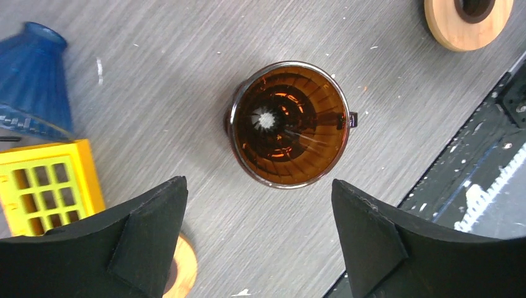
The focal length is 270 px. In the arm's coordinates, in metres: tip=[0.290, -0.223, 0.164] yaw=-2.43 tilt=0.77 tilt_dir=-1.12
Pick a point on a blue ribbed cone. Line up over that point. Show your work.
Blue ribbed cone: pixel (35, 113)
Going straight down, the gripper lands at: (227, 149)
Offset right in the image ≈ -0.140 m
Offset up in the image ≈ 0.039 m
Image right, in the arm's axes = (cos(yaw), sin(yaw)) = (cos(-2.43), sin(-2.43)) = (-0.757, -0.653)
Image up, in the arm's axes = (-sin(yaw), cos(yaw)) = (0.653, -0.757)
Move = offset right * image right + offset up * image up = -0.140 * (-0.757, -0.653) + 0.039 * (0.653, -0.757) = (0.131, 0.062) m
New position = tip + move = (0.290, -0.223) + (0.131, 0.062) = (0.421, -0.161) m
Distance to move = sqrt(0.131^2 + 0.062^2) = 0.145 m
Lined up before moving (within 0.02 m)? 0.145 >= 0.02, so no
